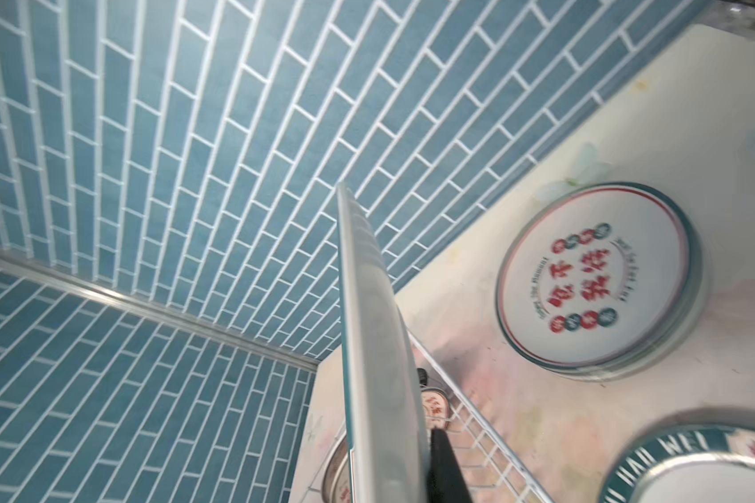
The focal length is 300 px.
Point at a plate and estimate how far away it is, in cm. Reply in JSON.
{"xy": [602, 276], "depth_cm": 30.8}
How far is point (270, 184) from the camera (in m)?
0.590
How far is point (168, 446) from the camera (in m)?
0.730
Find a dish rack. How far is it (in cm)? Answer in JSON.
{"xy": [513, 502], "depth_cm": 32.5}
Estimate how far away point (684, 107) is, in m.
0.353
